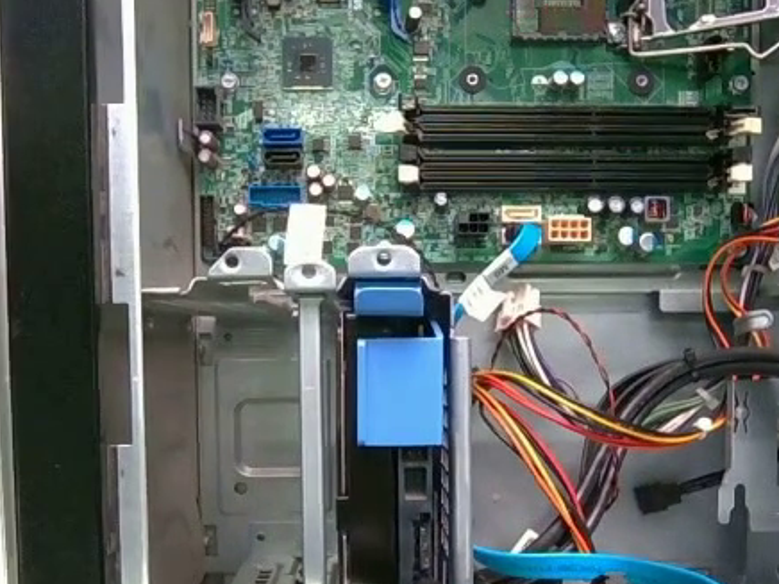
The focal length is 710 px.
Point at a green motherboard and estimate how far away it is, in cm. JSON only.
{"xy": [333, 34], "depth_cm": 30.5}
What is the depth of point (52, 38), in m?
0.149
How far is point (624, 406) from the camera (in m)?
0.281
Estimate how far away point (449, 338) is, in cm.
18.3
